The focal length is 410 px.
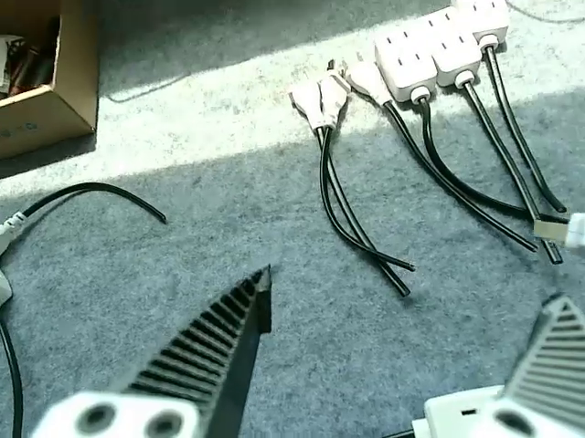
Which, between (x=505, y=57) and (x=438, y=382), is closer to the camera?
(x=438, y=382)

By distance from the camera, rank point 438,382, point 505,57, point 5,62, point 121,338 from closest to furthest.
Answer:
point 438,382, point 121,338, point 505,57, point 5,62

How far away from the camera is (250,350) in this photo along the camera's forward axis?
0.11m

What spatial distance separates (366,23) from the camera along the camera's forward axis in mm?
321

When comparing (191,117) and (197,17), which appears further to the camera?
(197,17)

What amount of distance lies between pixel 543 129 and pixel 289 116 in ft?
0.54

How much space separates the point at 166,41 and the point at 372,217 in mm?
247

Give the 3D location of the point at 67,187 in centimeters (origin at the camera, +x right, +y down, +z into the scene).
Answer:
(-16.8, -2.4, 31.0)

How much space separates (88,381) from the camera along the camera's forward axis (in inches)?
9.71

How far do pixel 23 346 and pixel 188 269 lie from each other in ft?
0.39

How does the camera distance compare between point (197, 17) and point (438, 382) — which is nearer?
point (438, 382)

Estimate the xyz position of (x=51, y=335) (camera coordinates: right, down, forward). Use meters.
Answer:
(-0.154, 0.074, 0.264)

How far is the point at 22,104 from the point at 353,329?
276 millimetres

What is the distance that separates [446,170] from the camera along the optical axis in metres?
0.25

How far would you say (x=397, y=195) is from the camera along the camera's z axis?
0.837 ft

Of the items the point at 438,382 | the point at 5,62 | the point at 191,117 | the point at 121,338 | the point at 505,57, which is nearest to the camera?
the point at 438,382

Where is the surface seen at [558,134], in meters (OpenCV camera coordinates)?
(0.160, -0.052, 0.250)

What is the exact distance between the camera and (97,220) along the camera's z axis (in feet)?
0.97

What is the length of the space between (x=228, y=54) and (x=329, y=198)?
0.16 metres

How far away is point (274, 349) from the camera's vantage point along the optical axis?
0.23 meters

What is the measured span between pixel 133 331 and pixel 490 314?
20.5 centimetres

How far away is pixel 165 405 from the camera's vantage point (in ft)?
0.24

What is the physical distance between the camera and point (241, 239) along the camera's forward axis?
265 mm
